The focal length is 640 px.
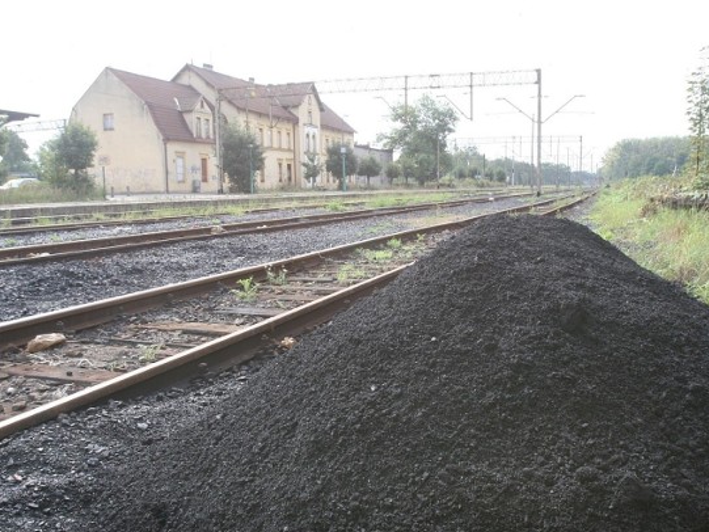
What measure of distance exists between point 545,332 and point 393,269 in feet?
17.7

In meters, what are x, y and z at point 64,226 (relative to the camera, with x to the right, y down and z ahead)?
(-6.82, -0.94, 15.44)

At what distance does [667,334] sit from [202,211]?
18.9 m

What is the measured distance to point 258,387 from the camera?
3.19m

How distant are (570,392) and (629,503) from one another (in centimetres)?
55

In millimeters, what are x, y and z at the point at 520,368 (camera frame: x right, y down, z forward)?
(657, 406, 2521)

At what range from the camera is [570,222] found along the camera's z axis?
6768 mm

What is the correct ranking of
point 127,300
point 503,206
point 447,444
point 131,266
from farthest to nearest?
point 503,206
point 131,266
point 127,300
point 447,444

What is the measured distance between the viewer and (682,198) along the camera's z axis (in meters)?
11.9

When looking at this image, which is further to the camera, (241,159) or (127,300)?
(241,159)

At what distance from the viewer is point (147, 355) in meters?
4.57

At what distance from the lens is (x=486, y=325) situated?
2.93 metres

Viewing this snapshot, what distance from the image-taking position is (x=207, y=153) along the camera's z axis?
54.9 metres

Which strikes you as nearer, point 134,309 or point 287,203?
point 134,309

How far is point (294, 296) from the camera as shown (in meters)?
6.69

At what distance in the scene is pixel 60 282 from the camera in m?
7.85

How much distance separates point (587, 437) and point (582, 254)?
9.44 ft

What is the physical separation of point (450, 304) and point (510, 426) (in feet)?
3.33

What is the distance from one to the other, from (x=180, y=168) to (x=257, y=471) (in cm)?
5170

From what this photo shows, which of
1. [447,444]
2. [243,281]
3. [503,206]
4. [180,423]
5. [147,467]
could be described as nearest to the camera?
[447,444]

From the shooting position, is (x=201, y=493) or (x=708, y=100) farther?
(x=708, y=100)

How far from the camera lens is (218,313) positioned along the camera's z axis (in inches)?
237

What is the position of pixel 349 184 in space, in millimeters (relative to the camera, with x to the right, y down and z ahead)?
(-539, -8689, 68459)
